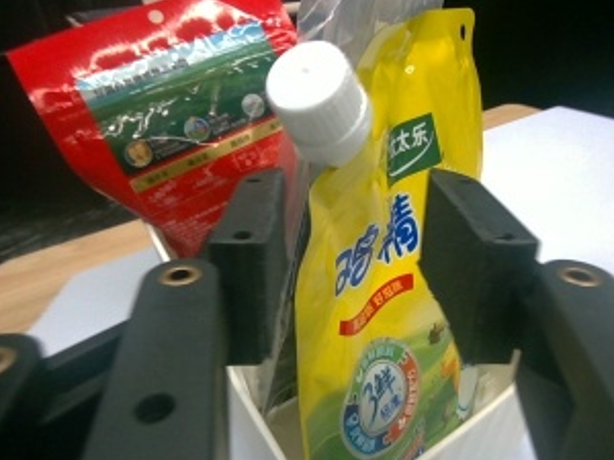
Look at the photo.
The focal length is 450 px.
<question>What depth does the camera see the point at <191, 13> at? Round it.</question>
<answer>26 centimeters</answer>
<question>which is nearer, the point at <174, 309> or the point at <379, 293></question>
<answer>The point at <174, 309></answer>
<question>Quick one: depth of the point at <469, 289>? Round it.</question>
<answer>8 centimeters</answer>
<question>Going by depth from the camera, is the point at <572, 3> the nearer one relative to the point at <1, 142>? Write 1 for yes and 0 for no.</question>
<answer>1</answer>
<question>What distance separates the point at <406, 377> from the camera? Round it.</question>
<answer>16 centimeters</answer>
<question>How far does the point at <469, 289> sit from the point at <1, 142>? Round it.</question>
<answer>189 centimeters</answer>
